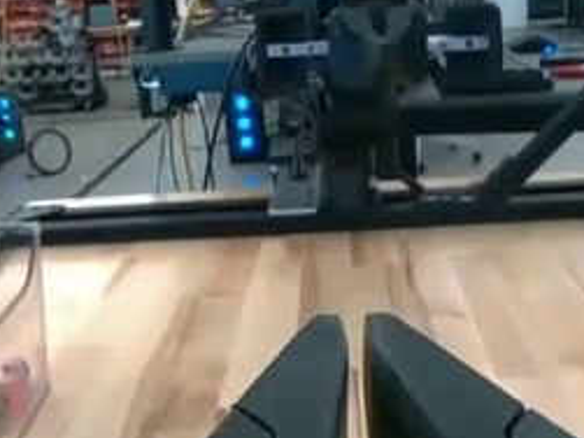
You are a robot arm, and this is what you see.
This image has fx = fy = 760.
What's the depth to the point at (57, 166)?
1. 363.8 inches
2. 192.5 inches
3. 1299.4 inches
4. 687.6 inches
2
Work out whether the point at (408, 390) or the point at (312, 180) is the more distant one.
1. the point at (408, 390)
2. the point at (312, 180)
2
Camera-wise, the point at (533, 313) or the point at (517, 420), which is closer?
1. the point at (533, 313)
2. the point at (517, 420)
2
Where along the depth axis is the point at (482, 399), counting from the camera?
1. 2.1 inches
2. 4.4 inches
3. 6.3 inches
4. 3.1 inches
4
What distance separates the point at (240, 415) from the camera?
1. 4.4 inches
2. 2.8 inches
2
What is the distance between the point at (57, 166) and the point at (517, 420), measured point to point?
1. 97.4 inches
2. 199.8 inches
2
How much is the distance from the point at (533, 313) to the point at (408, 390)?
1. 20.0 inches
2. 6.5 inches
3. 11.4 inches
1
